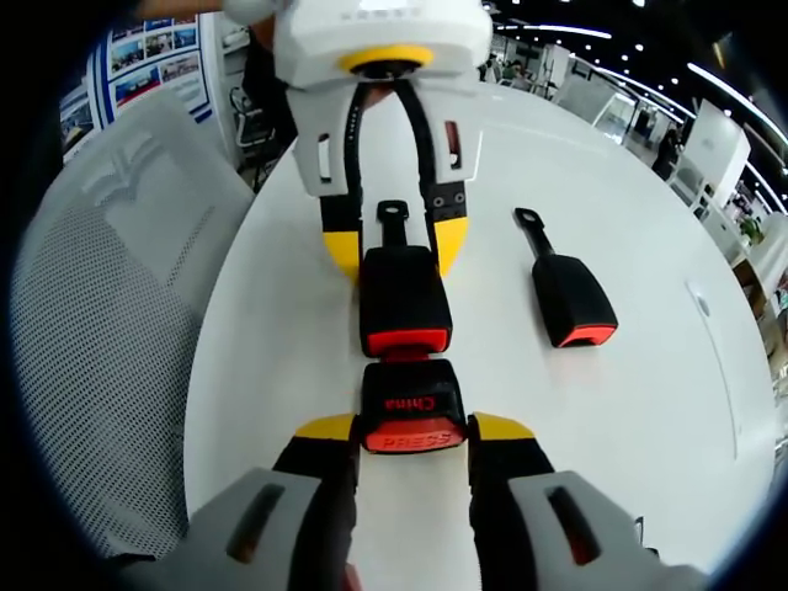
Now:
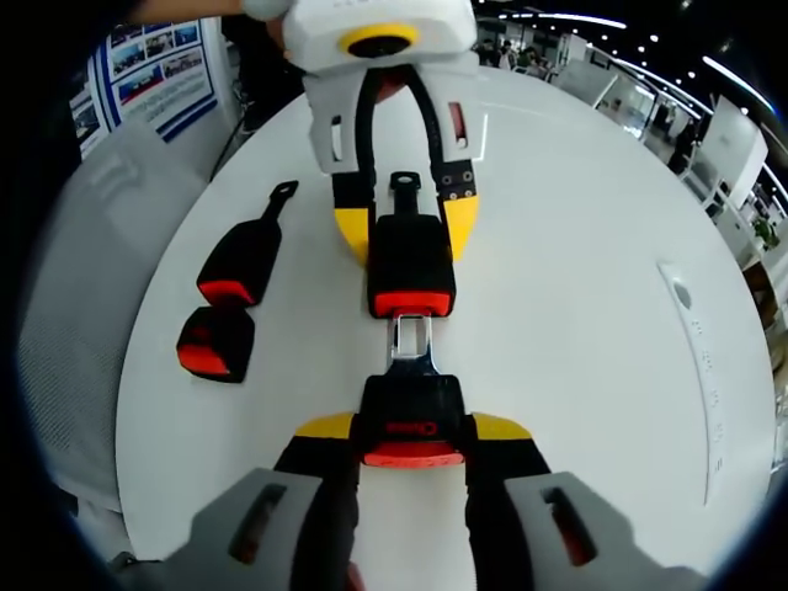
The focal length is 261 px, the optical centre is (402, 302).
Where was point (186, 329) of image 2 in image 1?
[374, 400]
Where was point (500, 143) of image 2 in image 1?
[560, 176]
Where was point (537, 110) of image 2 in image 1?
[562, 135]
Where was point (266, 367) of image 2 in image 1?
hidden
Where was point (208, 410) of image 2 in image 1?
[396, 490]
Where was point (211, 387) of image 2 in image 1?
[393, 461]
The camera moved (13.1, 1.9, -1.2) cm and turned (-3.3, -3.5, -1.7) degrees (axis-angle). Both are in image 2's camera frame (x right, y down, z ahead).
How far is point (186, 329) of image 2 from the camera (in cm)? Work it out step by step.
In image 1: (374, 400)
Lens distortion: too large to triangulate
Estimated depth ~ 12.3 cm
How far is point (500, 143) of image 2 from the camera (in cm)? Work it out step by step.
In image 1: (560, 176)
Lens distortion: too large to triangulate
Estimated depth ~ 30.2 cm
